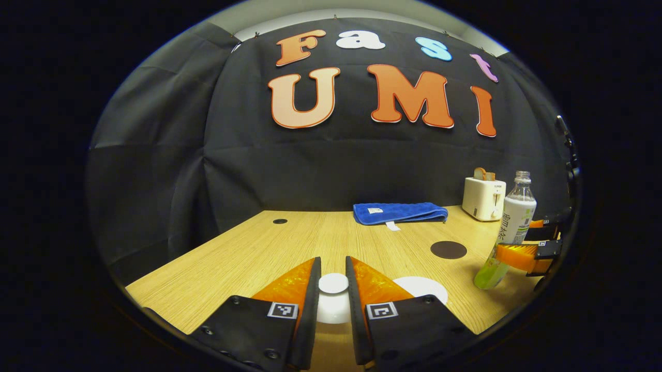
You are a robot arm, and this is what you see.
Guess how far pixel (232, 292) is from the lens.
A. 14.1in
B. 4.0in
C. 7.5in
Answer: C.
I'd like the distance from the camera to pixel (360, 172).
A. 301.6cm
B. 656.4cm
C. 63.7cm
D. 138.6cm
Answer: C.
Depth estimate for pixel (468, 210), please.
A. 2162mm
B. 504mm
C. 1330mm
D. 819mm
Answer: B.
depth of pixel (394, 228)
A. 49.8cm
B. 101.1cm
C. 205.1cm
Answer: A.
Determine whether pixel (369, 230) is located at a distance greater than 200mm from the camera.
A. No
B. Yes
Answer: B.
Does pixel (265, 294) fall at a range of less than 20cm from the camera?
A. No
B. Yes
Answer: B.
